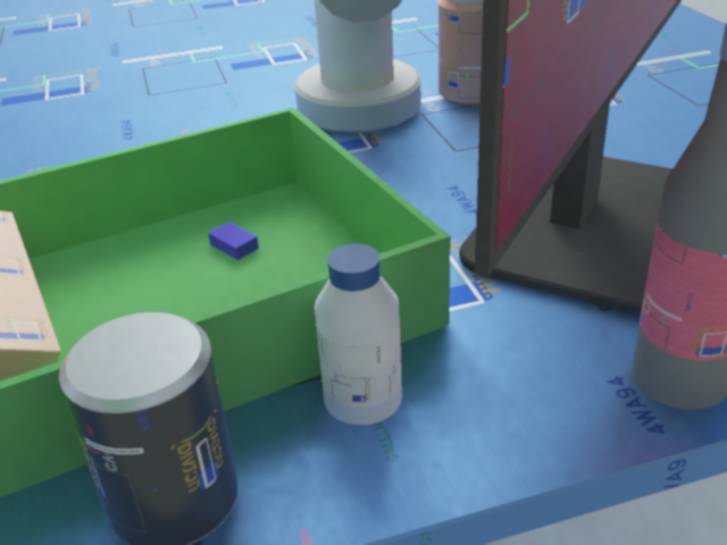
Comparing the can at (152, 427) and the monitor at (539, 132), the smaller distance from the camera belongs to the can.
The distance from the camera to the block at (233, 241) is 0.667 meters.
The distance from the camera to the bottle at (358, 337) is 0.471 meters.
